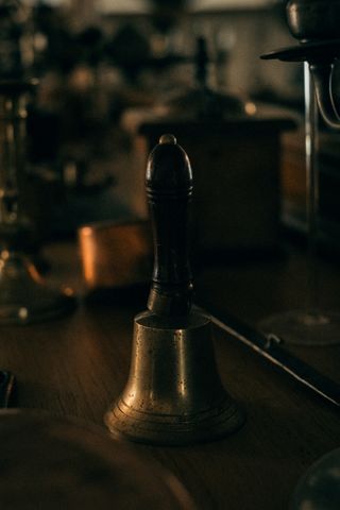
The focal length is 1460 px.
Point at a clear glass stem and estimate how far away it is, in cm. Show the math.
Location: (312, 188)
Edges: (306, 63), (312, 309)
Apparent size = √((312 - 306)² + (309 - 63)²) = 246 px
True size ≈ 19.6 cm
Distance = focal length · true size / apparent size = 1460 · 19.6 / 246 = 116.3 cm
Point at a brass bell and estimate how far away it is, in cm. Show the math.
Location: (171, 330)
Edges: (167, 135), (173, 443)
Apparent size = √((173 - 167)² + (443 - 135)²) = 308 px
True size ≈ 19.7 cm
Distance = focal length · true size / apparent size = 1460 · 19.7 / 308 = 93.4 cm
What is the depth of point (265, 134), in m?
1.40
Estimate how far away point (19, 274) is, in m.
1.22
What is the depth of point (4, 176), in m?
1.21
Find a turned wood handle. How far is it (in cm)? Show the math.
Location: (169, 226)
Edges: (167, 135), (171, 316)
Apparent size = √((171 - 167)² + (316 - 135)²) = 181 px
True size ≈ 11.4 cm
Distance = focal length · true size / apparent size = 1460 · 11.4 / 181 = 92.0 cm
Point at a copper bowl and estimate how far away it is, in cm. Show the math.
Location: (116, 254)
Edges: (81, 259), (152, 248)
Apparent size = √((152 - 81)² + (259 - 248)²) = 72 px
True size ≈ 6.1 cm
Distance = focal length · true size / apparent size = 1460 · 6.1 / 72 = 123.7 cm
